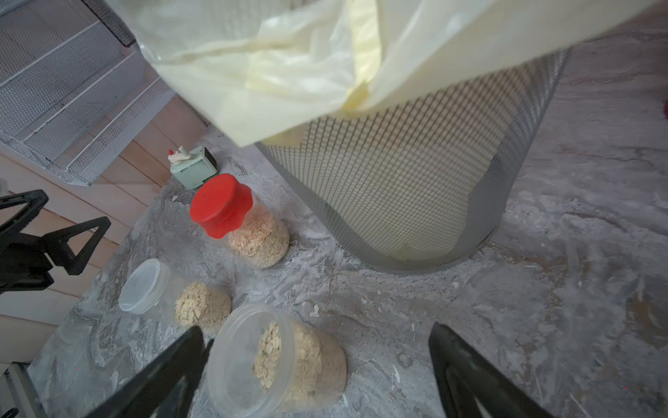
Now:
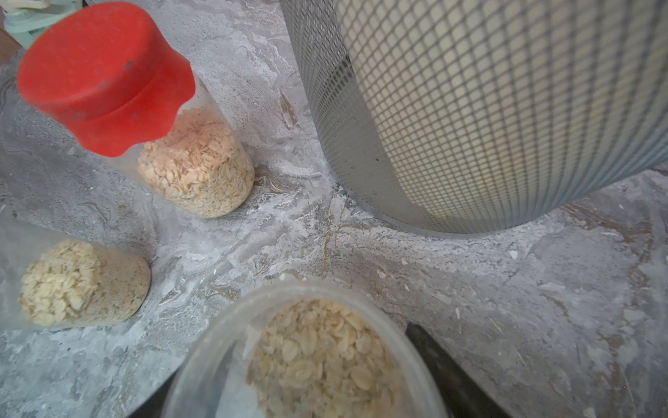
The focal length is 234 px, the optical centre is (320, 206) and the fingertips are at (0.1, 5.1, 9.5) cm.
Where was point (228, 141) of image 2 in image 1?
[271, 223]
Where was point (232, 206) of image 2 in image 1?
[275, 260]
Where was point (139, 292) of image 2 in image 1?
[225, 313]
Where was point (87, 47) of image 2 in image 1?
[213, 196]
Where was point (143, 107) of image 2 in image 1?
[231, 217]
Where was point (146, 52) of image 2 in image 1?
[233, 195]
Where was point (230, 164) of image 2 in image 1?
[272, 236]
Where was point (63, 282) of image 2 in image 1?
[193, 303]
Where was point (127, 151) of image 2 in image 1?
[224, 235]
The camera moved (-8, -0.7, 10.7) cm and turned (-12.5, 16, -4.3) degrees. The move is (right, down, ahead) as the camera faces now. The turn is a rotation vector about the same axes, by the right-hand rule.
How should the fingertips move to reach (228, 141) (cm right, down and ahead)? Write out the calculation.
Same point in image 1: (271, 223)
Lens distortion: small
Without the rotation = (271, 223) rotated by (12.5, -16, 4.3) degrees = (196, 164)
Parallax in x = 196 - 228 = -32 px
Pixels from centre = 196 - 320 = -124 px
Depth = (focal length · move right - pixels from centre · move ahead) / parallax = (234 · (-8) - (-124) · 10.7) / (-32) = (-1872 - (-1326.8)) / (-32) = -545.2 / (-32) = 17.0 cm
Right of the camera ≈ -6.7 cm
Down from the camera ≈ -4.3 cm
Offset = (right, down, depth) - fingertips = (-6.7, -4.3, 17.0) - (0.1, 5.1, 9.5) = (-6.8, -9.4, 7.5) cm
Between the fingers? no
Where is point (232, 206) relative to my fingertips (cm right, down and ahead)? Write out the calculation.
Same point in image 1: (275, 260)
Lens distortion: small
Without the rotation = (275, 260) rotated by (12.5, -16, 4.3) degrees = (201, 204)
Parallax in x = 201 - 232 = -31 px
Pixels from centre = 201 - 320 = -119 px
Depth = (focal length · move right - pixels from centre · move ahead) / parallax = (234 · (-8) - (-119) · 10.7) / (-31) = (-1872 - (-1273.3)) / (-31) = -598.7 / (-31) = 19.3 cm
Right of the camera = (x - centre x) · depth / focal length = (232 - 320) · 19.3 / 234 = -7.3 cm
Down from the camera = (y - centre y) · depth / focal length = (206 - 206) · 19.3 / 234 = 0.0 cm
Offset = (right, down, depth) - fingertips = (-7.3, 0.0, 19.3) - (0.1, 5.1, 9.5) = (-7.4, -5.1, 9.8) cm
Between the fingers? no
